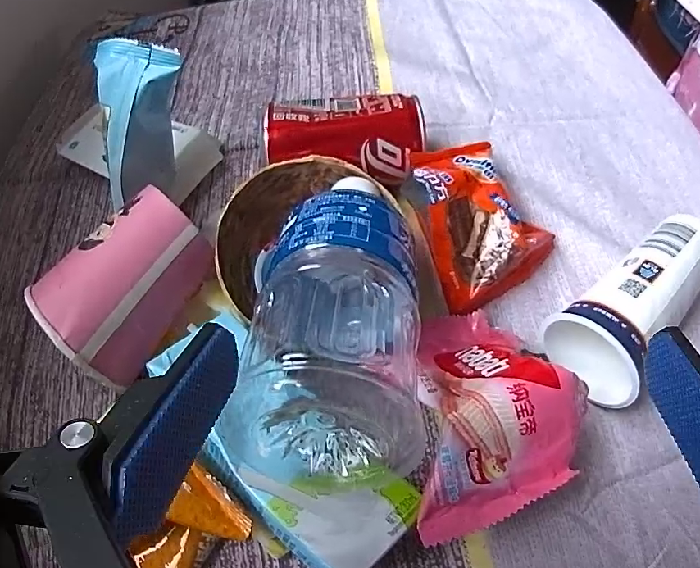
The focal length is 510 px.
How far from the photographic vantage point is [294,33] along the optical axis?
405 mm

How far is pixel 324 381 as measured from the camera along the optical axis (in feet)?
0.517

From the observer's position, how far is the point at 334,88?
0.369 metres

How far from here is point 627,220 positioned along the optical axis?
289 millimetres

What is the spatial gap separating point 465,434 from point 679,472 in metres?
0.134

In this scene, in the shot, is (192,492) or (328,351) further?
(192,492)

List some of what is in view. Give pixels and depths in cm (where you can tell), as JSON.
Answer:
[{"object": "pink snack packet", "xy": [501, 431], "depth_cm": 17.9}, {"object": "cloth-covered bench", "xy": [534, 87], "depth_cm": 36.2}, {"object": "brown bowl", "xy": [251, 226], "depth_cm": 26.6}, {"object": "clear plastic bottle", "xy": [337, 324]}, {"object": "pink paper cup", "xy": [124, 284], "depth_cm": 21.1}, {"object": "white paper cup", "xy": [640, 308], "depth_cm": 20.2}]

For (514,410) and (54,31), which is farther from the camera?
(54,31)

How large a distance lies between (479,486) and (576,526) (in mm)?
72

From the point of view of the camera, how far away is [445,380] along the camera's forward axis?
0.202m

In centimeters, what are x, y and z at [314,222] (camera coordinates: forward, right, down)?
(20.3, -1.5, -2.5)

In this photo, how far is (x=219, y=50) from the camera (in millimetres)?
401

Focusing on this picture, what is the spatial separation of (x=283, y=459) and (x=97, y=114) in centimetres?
30.5

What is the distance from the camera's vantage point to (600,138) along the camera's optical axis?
0.326m

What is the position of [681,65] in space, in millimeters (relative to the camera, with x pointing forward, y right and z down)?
(682, 578, -369)

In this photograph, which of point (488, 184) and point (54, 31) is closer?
point (488, 184)

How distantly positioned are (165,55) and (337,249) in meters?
0.131

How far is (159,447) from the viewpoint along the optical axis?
3.26 inches
